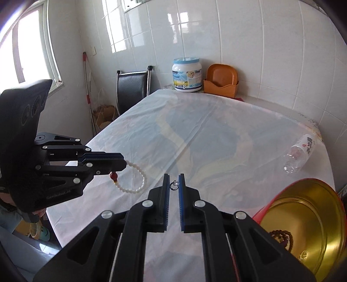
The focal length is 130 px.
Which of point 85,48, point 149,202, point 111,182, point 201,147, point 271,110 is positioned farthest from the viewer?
point 85,48

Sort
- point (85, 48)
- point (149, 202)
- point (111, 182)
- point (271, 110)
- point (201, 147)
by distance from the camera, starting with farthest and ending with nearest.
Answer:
point (85, 48), point (271, 110), point (201, 147), point (111, 182), point (149, 202)

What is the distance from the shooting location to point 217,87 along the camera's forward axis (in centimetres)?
53.9

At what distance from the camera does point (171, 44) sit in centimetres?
57.0

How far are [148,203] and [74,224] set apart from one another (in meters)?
0.31

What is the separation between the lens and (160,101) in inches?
22.73

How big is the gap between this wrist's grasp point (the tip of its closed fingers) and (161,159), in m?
0.21

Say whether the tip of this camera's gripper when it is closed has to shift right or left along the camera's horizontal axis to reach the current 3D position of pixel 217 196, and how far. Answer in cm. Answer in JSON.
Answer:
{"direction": "right", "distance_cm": 8.5}

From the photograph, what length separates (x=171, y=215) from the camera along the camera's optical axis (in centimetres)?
23.2

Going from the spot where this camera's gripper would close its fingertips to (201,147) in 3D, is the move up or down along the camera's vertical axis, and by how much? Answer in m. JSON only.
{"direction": "up", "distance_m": 0.027}

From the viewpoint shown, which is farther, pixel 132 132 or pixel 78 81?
pixel 78 81

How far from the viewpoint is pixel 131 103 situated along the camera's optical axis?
36.08 inches

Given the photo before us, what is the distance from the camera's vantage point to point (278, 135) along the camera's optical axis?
340mm

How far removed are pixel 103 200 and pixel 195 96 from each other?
0.52m

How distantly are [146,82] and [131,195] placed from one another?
0.72m

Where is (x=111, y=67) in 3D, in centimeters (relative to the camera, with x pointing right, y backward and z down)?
(-55.5, -91.9, -66.6)

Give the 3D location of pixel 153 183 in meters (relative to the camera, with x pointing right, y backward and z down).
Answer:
(-0.049, -0.291, 0.089)

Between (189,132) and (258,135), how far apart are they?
22.1cm

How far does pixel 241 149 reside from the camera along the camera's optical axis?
12.90 inches

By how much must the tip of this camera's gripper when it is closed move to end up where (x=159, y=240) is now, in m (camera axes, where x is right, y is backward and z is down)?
(-0.029, -0.067, 0.140)

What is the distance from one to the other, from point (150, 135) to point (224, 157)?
22.9cm

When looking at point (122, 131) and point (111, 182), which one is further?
point (122, 131)

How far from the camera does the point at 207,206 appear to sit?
3.01 inches

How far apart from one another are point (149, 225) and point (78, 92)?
1.56m

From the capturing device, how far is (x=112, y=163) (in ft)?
0.47

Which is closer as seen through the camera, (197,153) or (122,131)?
(197,153)

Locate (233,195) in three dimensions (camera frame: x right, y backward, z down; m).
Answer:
(0.122, -0.243, 0.106)
